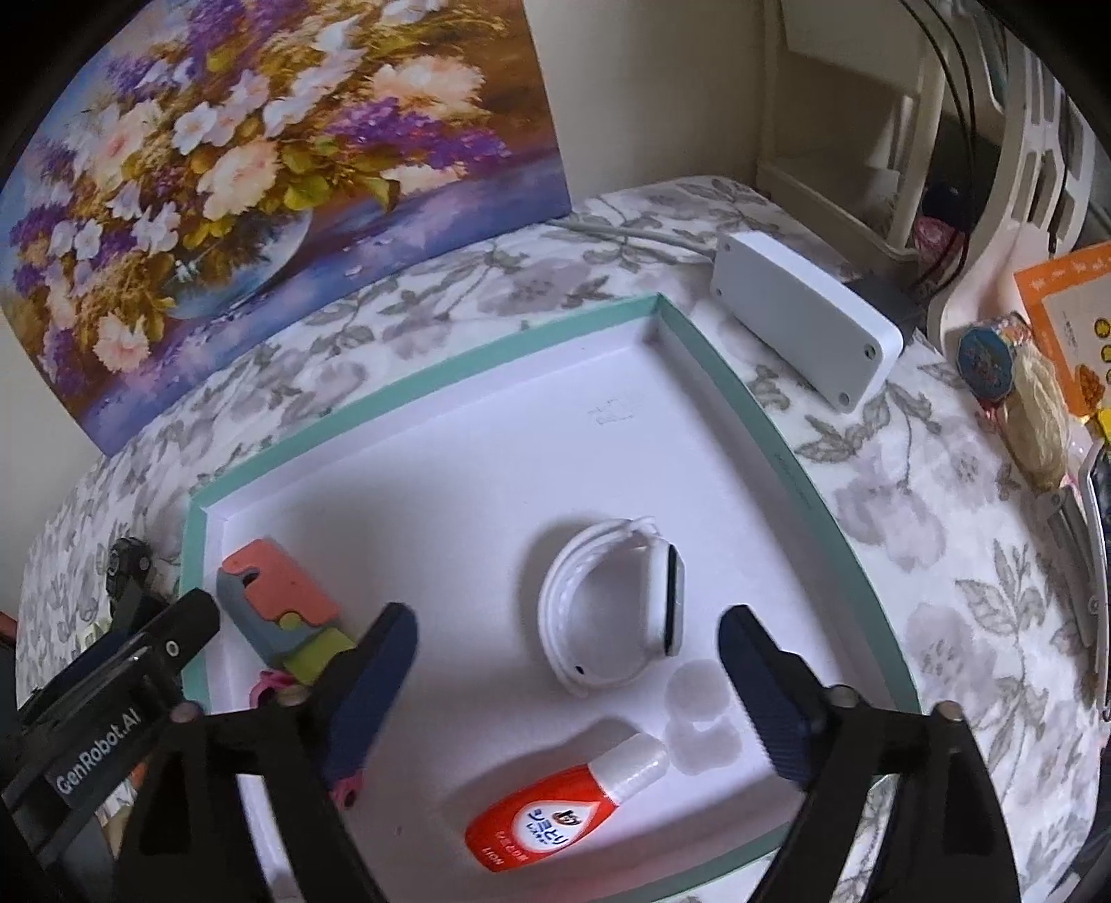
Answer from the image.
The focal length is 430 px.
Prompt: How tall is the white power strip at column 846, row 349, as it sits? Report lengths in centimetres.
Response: 5.0

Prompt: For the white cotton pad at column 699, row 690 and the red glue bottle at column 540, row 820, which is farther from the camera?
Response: white cotton pad

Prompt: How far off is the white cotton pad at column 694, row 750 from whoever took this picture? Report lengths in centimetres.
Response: 12.9

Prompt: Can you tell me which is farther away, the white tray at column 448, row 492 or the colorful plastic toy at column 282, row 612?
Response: white tray

